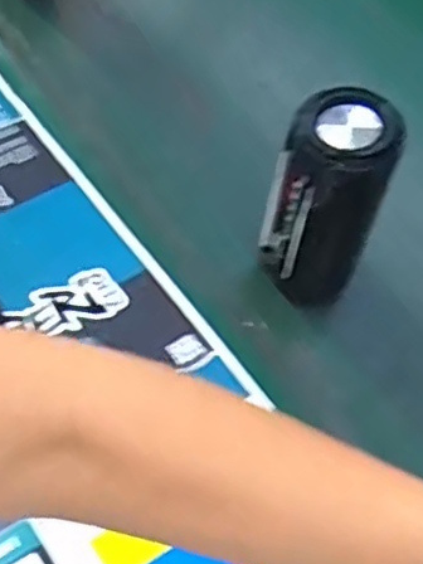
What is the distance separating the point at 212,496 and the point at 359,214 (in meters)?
0.23

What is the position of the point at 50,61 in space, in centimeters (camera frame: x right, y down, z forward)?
(-13.4, -18.4, 65.8)

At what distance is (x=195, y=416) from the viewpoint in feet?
1.00

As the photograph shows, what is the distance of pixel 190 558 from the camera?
425 mm

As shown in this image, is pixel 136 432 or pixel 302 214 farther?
pixel 302 214

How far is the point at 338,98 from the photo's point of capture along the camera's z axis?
1.495 ft

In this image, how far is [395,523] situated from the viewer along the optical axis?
333mm

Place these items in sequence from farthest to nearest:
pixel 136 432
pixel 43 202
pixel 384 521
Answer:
pixel 43 202 → pixel 384 521 → pixel 136 432

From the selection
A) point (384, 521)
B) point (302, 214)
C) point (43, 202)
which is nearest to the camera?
point (384, 521)

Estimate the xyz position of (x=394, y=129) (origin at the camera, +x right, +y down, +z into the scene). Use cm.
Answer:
(9.9, -8.3, 44.5)

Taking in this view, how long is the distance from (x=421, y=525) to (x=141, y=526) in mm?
117

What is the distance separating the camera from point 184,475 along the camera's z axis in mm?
304

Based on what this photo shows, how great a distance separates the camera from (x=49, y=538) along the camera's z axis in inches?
16.57

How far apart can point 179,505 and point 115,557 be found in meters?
0.13

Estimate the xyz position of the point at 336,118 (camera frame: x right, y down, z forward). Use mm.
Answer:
(70, -91, 456)

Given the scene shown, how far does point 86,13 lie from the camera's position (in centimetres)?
70.9

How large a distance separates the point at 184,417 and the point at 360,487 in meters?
0.08

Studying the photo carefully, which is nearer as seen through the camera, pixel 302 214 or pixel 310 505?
pixel 310 505

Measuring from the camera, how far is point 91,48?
2.281 feet

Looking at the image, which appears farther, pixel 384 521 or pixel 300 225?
pixel 300 225

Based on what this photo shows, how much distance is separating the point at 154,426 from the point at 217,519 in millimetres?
50

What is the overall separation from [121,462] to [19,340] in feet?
0.20

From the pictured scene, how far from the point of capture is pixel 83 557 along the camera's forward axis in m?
0.42
